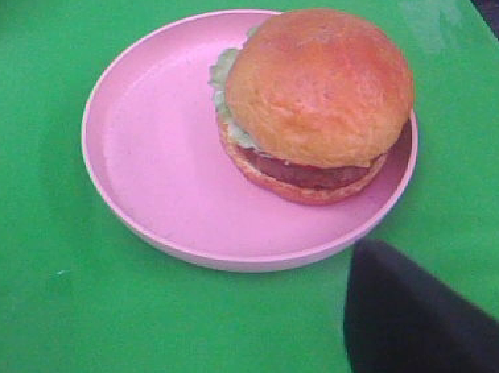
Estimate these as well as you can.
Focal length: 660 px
Q: How far is the burger near (x=316, y=104) from where the fingertips are?
A: About 21.4 centimeters.
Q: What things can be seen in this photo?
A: A burger, a pink plate, a green surface and a black gripper tip.
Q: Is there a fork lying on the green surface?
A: No, there is no fork on the green surface.
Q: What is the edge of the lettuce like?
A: The lettuce has a ruffled, uneven edge.
